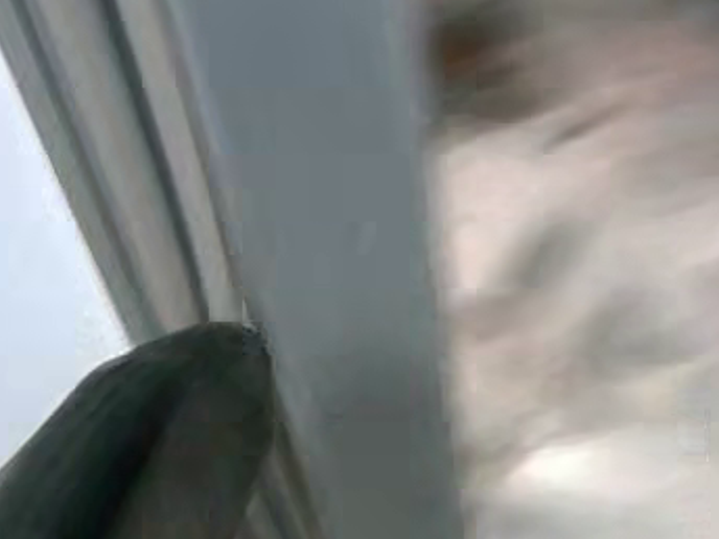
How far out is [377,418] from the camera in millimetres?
118

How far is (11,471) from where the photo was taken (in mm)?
71

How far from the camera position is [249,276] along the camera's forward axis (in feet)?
0.347

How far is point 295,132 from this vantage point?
0.097m

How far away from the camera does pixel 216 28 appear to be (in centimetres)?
9.0

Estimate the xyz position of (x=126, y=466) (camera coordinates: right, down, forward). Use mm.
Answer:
(-19, 16, 72)

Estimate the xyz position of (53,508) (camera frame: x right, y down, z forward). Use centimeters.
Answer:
(-2.3, 1.8, 6.7)

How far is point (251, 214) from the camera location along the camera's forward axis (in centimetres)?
10.1

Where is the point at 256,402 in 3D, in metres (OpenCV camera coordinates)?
(-0.011, 0.015, 0.095)

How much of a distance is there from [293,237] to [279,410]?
2.1 cm

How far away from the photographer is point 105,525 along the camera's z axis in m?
0.068

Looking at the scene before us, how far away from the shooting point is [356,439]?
0.121 m

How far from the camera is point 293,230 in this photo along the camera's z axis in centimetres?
10.2
